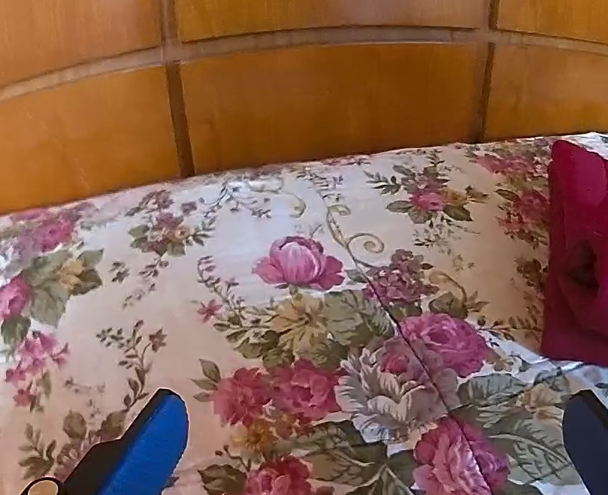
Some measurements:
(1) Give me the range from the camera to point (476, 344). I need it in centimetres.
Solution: 26.6
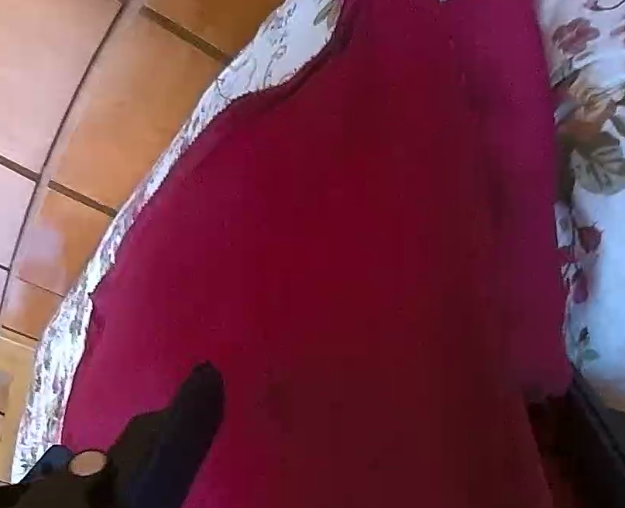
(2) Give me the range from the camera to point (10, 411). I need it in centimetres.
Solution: 212.5
